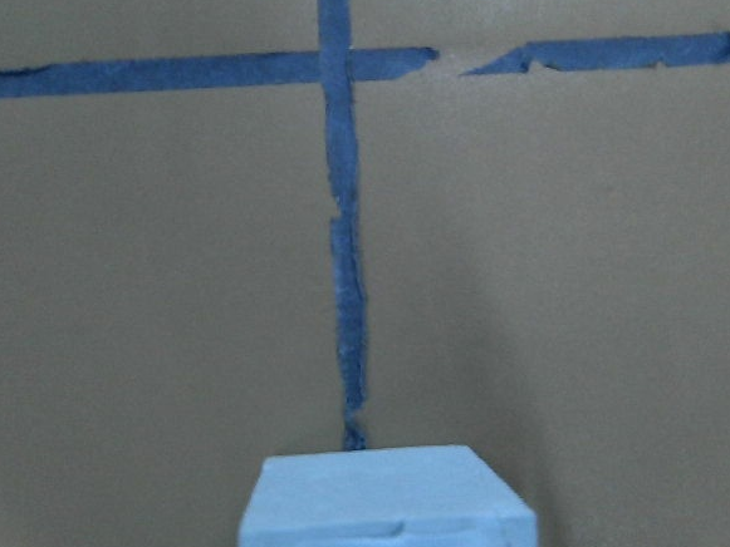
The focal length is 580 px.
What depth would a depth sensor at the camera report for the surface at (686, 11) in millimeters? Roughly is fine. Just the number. 184
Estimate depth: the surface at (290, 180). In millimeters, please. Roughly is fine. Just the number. 175
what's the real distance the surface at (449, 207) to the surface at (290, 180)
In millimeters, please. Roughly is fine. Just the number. 49
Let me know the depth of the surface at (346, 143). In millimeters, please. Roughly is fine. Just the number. 178
